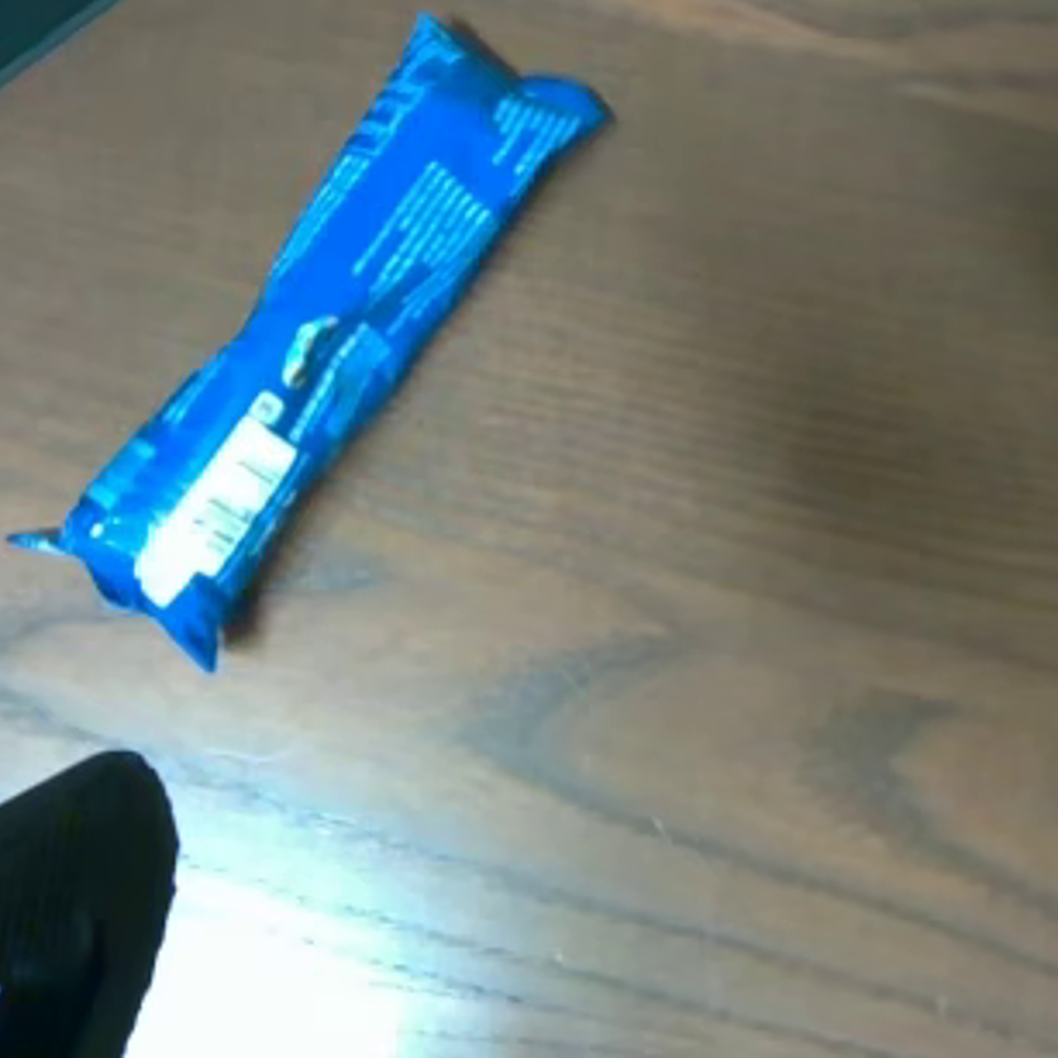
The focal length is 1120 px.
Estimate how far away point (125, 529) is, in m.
0.265
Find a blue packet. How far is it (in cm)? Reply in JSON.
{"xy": [460, 139], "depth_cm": 28.5}
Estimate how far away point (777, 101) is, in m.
0.344
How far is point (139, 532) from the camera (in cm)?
26.5
